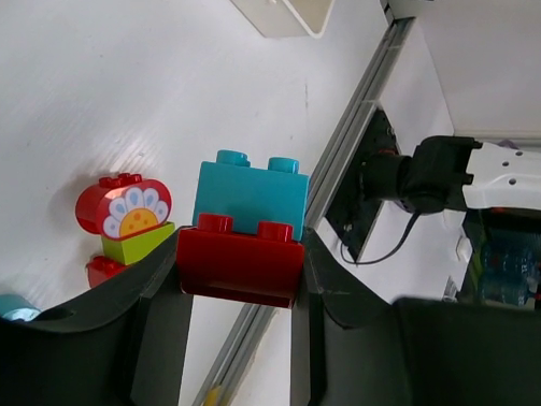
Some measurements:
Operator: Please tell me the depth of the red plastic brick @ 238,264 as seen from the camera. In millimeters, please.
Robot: roughly 108 millimeters
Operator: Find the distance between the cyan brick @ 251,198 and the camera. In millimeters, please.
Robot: roughly 120 millimeters
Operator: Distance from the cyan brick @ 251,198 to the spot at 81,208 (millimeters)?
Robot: roughly 215 millimeters
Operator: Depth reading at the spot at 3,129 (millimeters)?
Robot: roughly 257 millimeters
